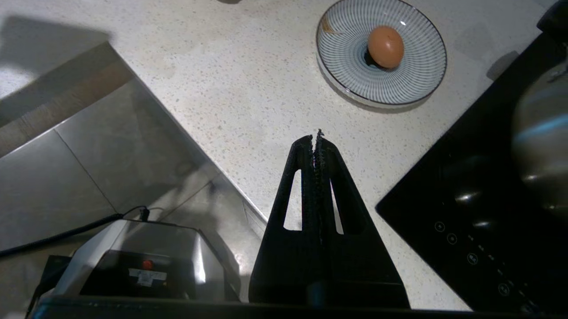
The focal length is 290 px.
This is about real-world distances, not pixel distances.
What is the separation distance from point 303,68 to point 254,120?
0.101m

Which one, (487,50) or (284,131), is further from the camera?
(487,50)

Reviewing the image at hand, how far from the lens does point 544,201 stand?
0.325 m

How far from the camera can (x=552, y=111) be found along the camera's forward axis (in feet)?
0.961

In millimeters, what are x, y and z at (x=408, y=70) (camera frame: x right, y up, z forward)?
(173, 125, 394)

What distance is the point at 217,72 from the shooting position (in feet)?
1.213

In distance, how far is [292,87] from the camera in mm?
374

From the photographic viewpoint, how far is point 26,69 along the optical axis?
1.144 feet

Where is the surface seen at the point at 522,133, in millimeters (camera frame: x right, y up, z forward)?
(272, 31, 323)

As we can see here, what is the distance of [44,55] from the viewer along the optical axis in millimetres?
358

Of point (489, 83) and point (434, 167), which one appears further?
point (489, 83)

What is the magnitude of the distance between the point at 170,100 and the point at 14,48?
20.6 centimetres

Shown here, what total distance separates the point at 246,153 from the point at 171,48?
6.88 inches

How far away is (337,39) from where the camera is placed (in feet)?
1.321

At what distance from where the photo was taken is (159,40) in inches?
14.81

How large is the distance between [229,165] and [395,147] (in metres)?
0.209
